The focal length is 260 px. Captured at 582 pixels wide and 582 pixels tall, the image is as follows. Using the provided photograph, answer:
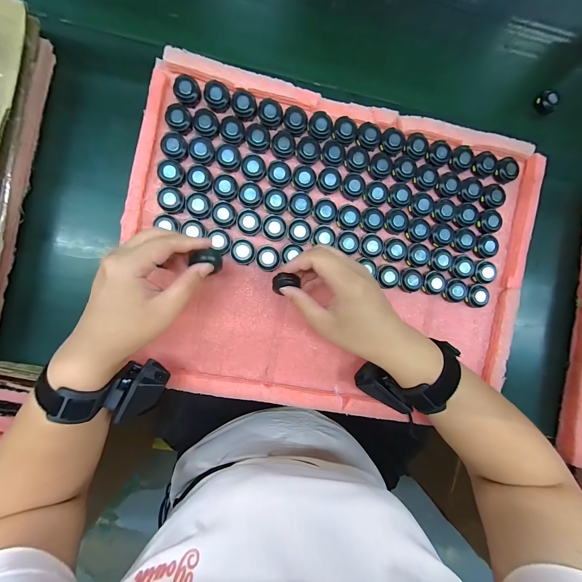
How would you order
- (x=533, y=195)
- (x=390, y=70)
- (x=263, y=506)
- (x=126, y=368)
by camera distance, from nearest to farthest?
1. (x=263, y=506)
2. (x=126, y=368)
3. (x=533, y=195)
4. (x=390, y=70)

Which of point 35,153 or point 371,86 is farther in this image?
point 371,86

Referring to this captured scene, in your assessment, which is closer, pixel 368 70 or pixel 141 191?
pixel 141 191

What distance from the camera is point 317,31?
0.913 meters

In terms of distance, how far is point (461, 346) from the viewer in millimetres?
344

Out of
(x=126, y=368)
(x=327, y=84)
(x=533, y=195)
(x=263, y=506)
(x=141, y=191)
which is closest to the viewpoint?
(x=263, y=506)

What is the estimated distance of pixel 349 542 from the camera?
0.703ft

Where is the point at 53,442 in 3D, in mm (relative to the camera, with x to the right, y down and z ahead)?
(-209, 134, 228)

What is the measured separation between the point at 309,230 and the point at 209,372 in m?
0.209

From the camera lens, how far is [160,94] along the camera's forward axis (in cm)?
29.5

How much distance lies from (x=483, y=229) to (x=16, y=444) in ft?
1.776

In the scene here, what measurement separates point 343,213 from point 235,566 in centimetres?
33.7

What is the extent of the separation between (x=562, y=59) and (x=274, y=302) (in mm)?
915

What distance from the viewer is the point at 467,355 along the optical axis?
347mm

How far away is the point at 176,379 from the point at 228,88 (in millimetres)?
345

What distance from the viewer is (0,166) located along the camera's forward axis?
270 millimetres

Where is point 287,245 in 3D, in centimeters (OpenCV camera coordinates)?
(-0.4, -5.4, 31.2)

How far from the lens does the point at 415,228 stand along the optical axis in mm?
321

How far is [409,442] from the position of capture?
46.3cm

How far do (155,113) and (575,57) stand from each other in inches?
36.22

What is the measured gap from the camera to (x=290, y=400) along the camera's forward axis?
31.0 cm

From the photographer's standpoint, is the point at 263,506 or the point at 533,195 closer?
the point at 263,506

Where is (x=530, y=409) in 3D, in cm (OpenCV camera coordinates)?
(36.5, 18.0, 39.3)
